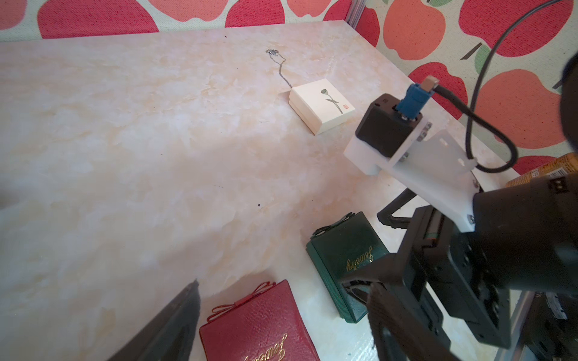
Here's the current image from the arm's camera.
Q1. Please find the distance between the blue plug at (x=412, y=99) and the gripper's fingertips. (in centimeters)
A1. Around 11.9 cm, I'd say.

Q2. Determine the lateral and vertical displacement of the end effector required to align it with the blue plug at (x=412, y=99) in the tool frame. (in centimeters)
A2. Shift 7.3 cm to the right and 7.2 cm up.

